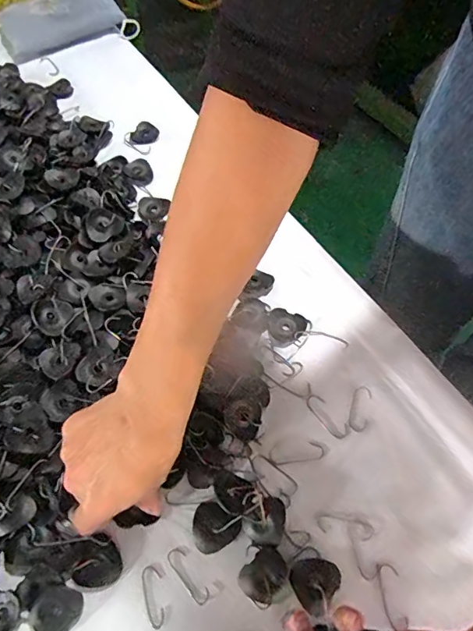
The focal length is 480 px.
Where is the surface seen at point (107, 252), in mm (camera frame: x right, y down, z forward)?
(-128, -62, 472)

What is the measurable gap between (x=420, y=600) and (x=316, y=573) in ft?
0.242

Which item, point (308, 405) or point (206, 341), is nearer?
point (206, 341)

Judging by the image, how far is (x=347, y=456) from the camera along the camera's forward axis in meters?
0.395

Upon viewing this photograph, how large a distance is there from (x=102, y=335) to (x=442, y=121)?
364 mm

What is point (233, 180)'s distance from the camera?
0.272m

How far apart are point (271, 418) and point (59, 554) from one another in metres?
0.193

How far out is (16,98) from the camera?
61.3 centimetres

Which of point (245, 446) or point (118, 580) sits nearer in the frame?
point (118, 580)

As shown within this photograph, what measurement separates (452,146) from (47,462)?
442mm

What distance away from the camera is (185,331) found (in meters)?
0.290

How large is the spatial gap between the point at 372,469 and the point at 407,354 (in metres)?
0.110

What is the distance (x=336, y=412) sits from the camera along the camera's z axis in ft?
1.354

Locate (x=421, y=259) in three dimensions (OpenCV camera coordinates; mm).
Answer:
(214, -65, 557)

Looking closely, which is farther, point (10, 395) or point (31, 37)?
point (31, 37)

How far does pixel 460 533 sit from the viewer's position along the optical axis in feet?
1.183

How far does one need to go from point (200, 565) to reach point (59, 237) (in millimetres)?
327

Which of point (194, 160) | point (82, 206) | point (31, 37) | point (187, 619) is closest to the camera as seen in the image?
point (194, 160)

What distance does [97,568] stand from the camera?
35.3 centimetres

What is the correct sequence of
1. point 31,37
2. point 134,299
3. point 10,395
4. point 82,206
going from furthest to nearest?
point 31,37 → point 82,206 → point 134,299 → point 10,395

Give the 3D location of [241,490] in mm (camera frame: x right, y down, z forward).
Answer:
(4, 136, 372)

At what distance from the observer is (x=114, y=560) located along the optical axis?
0.357 meters

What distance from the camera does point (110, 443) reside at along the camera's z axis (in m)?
0.301
